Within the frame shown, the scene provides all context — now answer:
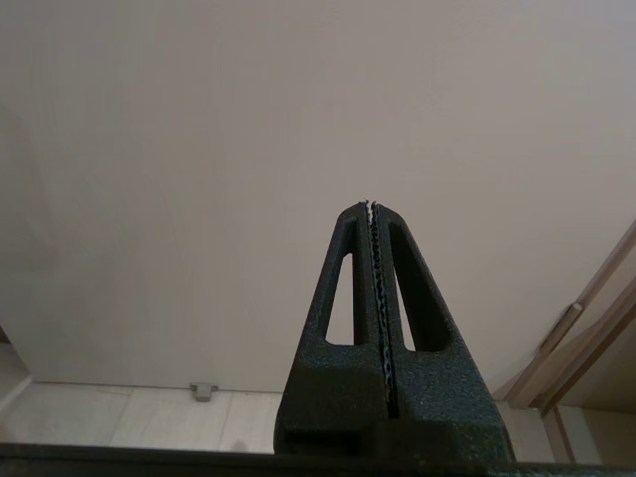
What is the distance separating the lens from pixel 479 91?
0.453 m

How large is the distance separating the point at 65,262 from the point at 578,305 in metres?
0.795

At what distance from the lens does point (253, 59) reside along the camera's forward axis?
436mm

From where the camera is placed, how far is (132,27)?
41.7 cm

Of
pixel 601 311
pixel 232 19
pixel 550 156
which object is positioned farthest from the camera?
pixel 601 311

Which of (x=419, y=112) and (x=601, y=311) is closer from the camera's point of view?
(x=419, y=112)

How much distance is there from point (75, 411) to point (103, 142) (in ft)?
1.952

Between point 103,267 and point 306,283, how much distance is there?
305 mm

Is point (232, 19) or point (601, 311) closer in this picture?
point (232, 19)

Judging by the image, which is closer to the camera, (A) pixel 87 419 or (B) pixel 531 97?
(B) pixel 531 97

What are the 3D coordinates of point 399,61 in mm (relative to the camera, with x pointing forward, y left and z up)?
(435, -83, 182)

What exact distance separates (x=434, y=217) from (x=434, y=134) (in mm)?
125

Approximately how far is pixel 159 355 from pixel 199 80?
1.766 feet

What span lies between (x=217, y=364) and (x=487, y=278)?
1.680 feet

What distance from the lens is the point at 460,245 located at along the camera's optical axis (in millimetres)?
602

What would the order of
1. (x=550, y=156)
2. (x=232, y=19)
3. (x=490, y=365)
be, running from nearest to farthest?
(x=232, y=19)
(x=550, y=156)
(x=490, y=365)

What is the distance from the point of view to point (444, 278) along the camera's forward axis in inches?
25.43

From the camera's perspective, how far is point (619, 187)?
0.527 m

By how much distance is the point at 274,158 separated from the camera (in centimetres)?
51.2

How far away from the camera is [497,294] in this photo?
0.670 meters

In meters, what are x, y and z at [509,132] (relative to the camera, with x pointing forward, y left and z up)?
(0.485, -0.221, 0.122)

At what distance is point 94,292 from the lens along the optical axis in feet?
2.213

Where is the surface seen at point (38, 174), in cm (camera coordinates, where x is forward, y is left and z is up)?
(53.1, 34.9, 8.0)
